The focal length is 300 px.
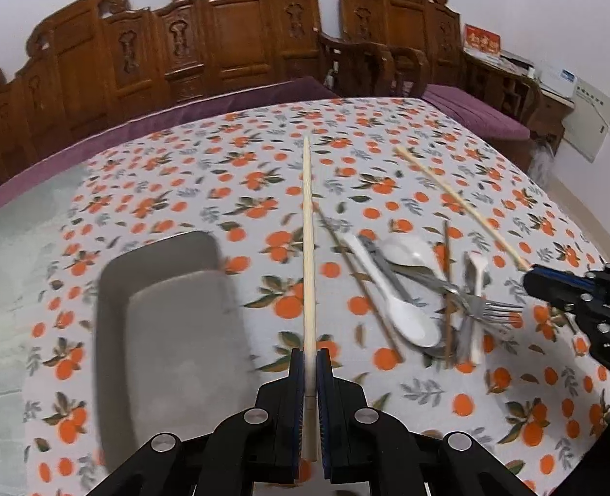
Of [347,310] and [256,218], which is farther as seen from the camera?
[256,218]

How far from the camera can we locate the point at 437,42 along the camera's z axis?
1.184 m

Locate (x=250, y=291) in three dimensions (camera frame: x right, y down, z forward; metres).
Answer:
(-0.053, 0.042, 0.283)

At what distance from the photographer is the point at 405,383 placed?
8.53 inches

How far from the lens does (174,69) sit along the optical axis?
3.254 feet

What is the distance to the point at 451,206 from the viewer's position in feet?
1.242

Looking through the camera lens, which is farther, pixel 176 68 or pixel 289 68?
pixel 289 68

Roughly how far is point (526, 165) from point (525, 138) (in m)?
0.180

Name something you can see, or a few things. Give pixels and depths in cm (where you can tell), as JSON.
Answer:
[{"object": "pale chopstick", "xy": [308, 244]}, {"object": "orange-print tablecloth", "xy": [410, 142], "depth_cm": 51.3}]

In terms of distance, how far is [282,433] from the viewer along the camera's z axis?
0.229 ft

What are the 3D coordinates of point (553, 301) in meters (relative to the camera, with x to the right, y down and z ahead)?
(0.155, 0.028, 0.136)

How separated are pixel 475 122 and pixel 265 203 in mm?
924

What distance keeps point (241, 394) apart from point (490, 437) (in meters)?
0.213

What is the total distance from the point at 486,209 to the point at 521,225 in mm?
63

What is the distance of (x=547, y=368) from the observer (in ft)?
0.690

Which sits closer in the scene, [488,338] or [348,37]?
[488,338]

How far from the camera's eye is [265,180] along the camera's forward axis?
0.413 meters

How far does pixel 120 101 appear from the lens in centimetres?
97.5
